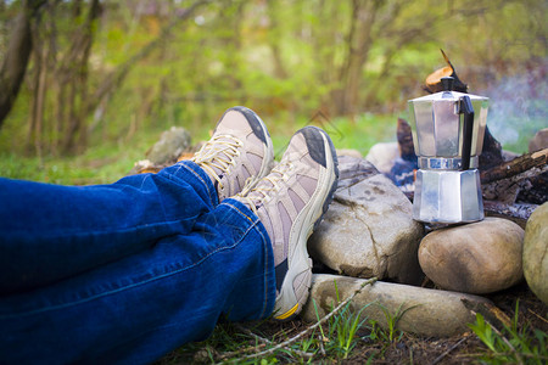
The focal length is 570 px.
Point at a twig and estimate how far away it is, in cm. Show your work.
Position in the image: (312, 326)
Edge pixels: (241, 359), (375, 280)
Size in pixels = sqrt((375 - 241)^2 + (359 - 280)^2) = 156 px
True size: about 20.8 cm
Depth = focal length * true size / size in pixels = 570 * 20.8 / 156 = 76.0 cm
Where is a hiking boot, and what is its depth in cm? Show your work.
Position in the image: (294, 212)
Edge pixels: (279, 319), (306, 127)
Size in pixels = sqrt((306 - 279)^2 + (319 - 127)^2) = 194 px
True size: about 30.0 cm
Depth = focal length * true size / size in pixels = 570 * 30.0 / 194 = 88.1 cm
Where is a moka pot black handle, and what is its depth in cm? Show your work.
Position in the image: (467, 130)
Edge pixels: (467, 95), (467, 169)
Size in pixels = 169 - 95 = 74 px
True size: about 10.1 cm
Depth = focal length * true size / size in pixels = 570 * 10.1 / 74 = 77.8 cm
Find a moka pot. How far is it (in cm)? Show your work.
Position in the image: (448, 155)
Edge pixels: (447, 223), (449, 78)
Size in pixels = sqrt((449 - 447)^2 + (223 - 78)^2) = 145 px
True size: about 20.7 cm
Depth = focal length * true size / size in pixels = 570 * 20.7 / 145 = 81.4 cm
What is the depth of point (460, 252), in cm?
76.6
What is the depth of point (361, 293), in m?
0.808
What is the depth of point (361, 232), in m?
0.905
